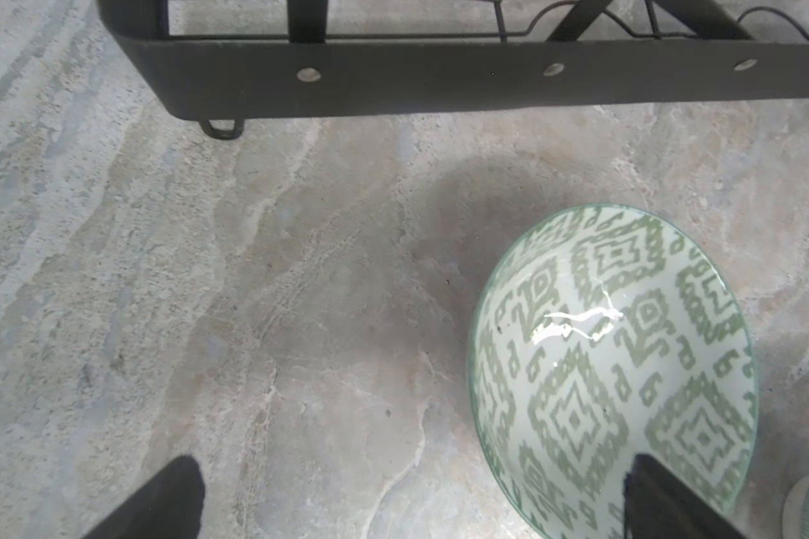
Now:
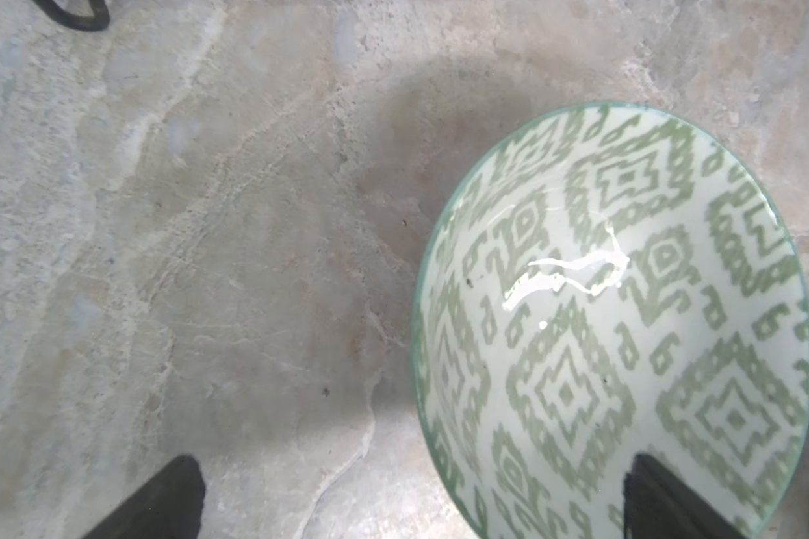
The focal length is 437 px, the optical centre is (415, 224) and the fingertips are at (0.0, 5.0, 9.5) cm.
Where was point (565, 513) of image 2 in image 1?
[576, 507]
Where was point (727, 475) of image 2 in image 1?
[697, 479]
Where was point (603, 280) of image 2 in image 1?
[601, 329]
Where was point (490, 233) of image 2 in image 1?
[515, 292]
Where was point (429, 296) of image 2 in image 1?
[478, 340]
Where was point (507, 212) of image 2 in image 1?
[528, 277]
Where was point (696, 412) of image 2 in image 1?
[675, 433]
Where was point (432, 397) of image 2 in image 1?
[480, 413]
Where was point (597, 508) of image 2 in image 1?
[600, 505]
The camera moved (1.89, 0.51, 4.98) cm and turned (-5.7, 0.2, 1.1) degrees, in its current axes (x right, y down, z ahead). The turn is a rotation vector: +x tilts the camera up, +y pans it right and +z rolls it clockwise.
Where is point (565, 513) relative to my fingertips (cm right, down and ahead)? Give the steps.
In image 1: (576, 507)
Lens distortion: small
Without the rotation = (576, 507) rotated by (5.7, -0.2, -1.1) degrees = (570, 446)
Shift in y = 446 - 513 = -67 px
Pixels from centre = 446 - 224 = 222 px
Depth = (focal length * move down - pixels from centre * move ahead) / shift = (437 * 0.51 - 222 * 4.98) / (-67) = (222.87 - 1105.56) / (-67) = -882.69 / (-67) = 13.2 cm
Right of the camera ≈ 4.6 cm
Down from the camera ≈ 8.2 cm
From the fingertips = (right, down, depth) - fingertips = (4.6, 8.2, 13.2) - (0.0, 5.0, 9.5) = (4.6, 3.2, 3.7) cm
Between the fingers? no
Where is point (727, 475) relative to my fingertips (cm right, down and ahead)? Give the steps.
In image 1: (697, 479)
Lens distortion: small
Without the rotation = (697, 479) rotated by (5.7, -0.2, -1.1) degrees = (685, 418)
Shift in y = 418 - 475 = -57 px
Pixels from centre = 418 - 224 = 194 px
Depth = (focal length * move down - pixels from centre * move ahead) / shift = (437 * 0.51 - 194 * 4.98) / (-57) = (222.87 - 966.12) / (-57) = -743.25 / (-57) = 13.0 cm
Right of the camera ≈ 9.3 cm
Down from the camera ≈ 7.0 cm
From the fingertips = (right, down, depth) - fingertips = (9.3, 7.0, 13.0) - (0.0, 5.0, 9.5) = (9.3, 2.0, 3.5) cm
Between the fingers? no
